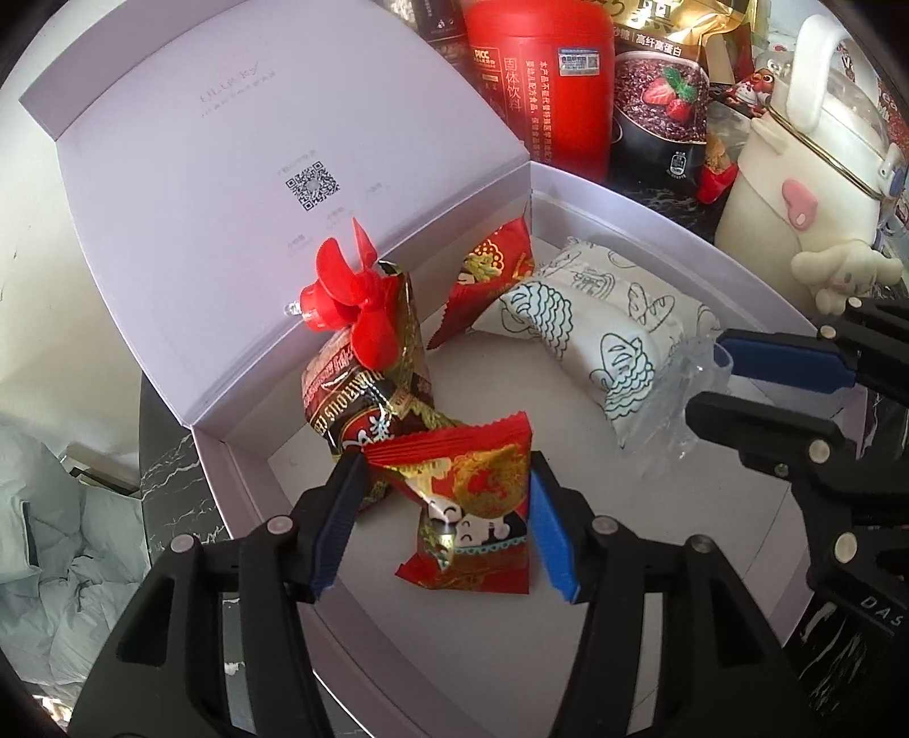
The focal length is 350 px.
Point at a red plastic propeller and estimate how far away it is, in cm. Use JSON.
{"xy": [342, 298], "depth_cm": 10.2}
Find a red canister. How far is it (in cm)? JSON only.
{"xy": [538, 75], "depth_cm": 15.0}
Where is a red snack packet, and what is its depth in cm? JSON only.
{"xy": [468, 475], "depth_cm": 10.3}
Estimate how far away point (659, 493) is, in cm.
12.4
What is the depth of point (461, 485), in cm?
10.3
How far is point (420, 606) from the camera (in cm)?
12.1
